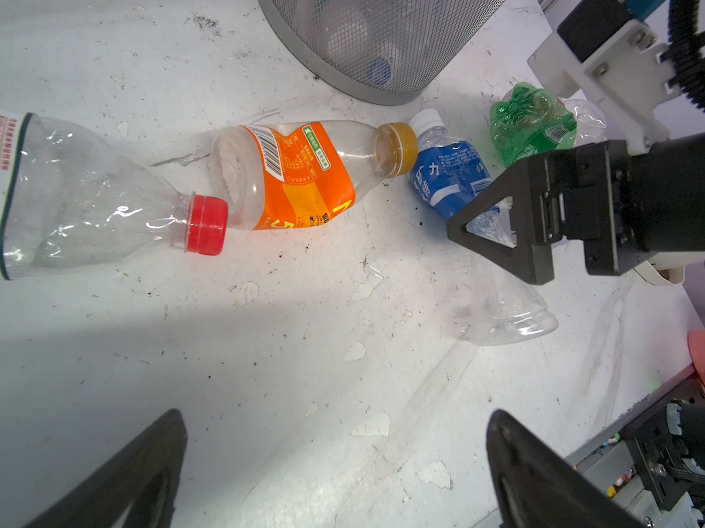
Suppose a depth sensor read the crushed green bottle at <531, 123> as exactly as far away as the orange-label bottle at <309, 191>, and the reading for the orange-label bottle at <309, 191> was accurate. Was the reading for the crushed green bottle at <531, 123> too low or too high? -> too low
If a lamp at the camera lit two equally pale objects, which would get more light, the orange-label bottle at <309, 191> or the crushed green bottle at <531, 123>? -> the orange-label bottle
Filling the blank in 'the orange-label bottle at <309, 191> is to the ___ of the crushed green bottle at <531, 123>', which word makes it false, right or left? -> right
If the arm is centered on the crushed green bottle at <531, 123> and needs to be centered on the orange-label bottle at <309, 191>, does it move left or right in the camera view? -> left
